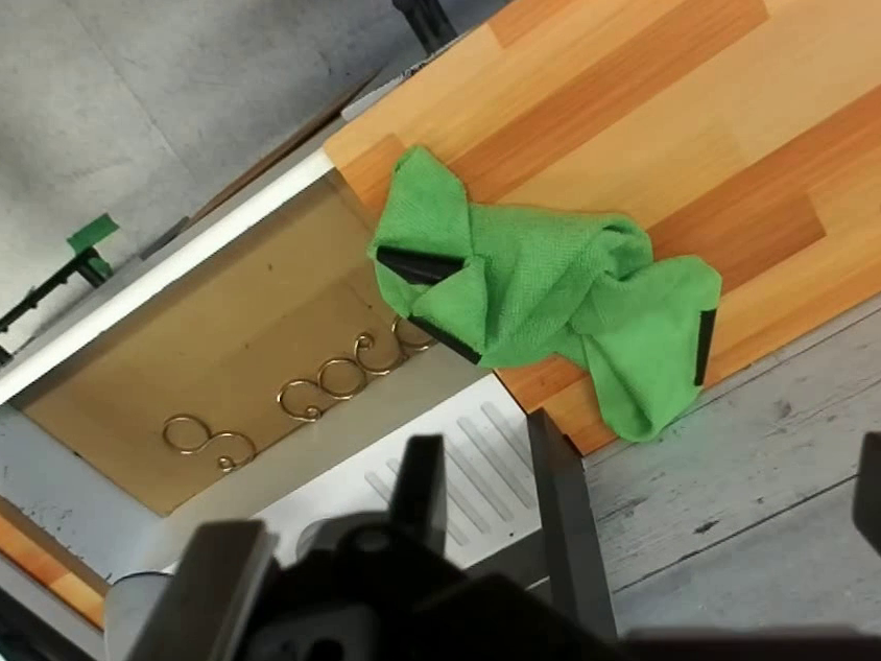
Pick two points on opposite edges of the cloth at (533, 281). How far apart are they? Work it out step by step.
True size ≈ 20.2 cm
Edge pixels: (386, 206), (706, 369)
Size in the image = √((706 − 386)² + (369 − 206)²) = 359 px
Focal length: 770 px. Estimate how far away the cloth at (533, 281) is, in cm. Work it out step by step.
Distance from the camera = focal length × true size ÷ size in the image = 770 × 20.2 ÷ 359 = 43.3 cm
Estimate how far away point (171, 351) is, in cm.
54.4
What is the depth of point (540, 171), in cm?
40.8
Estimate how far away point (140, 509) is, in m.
0.60
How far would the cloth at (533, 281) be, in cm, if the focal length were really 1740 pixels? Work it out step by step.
Distance from the camera = focal length × true size ÷ size in the image = 1740 × 20.2 ÷ 359 = 97.9 cm
